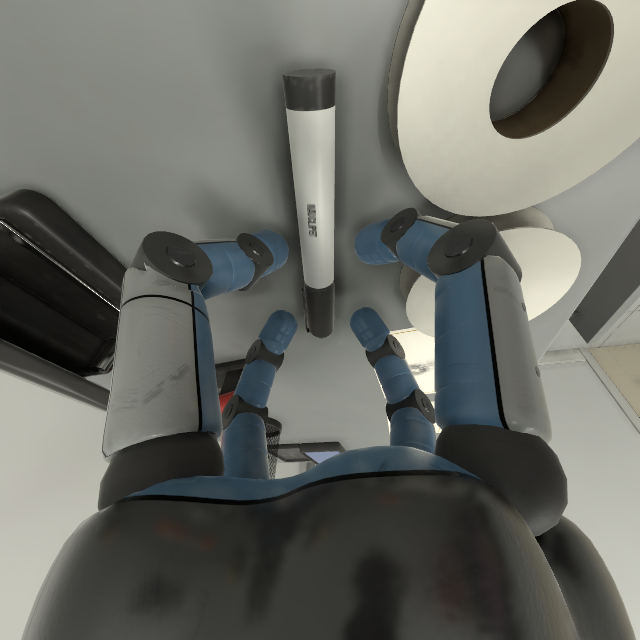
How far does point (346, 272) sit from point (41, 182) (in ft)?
0.50

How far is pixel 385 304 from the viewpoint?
0.17 meters

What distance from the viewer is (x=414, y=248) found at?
82 mm

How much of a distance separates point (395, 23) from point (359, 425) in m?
0.39

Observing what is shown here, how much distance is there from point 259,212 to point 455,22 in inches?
3.63

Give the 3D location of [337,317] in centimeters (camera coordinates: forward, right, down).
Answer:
(18.7, 1.3, -0.2)

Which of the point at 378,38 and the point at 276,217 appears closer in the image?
the point at 378,38

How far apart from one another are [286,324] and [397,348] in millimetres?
63

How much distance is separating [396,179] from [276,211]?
0.06 meters

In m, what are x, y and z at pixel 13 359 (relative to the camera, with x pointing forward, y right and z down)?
(0.105, -0.126, 0.016)

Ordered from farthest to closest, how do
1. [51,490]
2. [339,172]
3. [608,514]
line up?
[608,514]
[51,490]
[339,172]

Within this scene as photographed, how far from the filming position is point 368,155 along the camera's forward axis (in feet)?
0.35

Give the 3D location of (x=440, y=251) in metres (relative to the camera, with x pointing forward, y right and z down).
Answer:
(0.071, 0.033, -0.019)

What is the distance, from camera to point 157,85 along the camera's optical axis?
0.299 feet

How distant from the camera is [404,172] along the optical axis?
111mm

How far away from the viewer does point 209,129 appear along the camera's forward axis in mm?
101

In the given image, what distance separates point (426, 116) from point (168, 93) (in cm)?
9.1

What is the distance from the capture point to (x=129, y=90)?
9.2 centimetres

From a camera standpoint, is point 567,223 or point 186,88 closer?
point 186,88

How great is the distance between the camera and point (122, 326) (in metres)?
0.05

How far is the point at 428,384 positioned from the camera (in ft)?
0.87

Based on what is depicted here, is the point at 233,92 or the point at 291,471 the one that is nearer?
the point at 233,92

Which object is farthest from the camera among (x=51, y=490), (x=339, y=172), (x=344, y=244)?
(x=51, y=490)
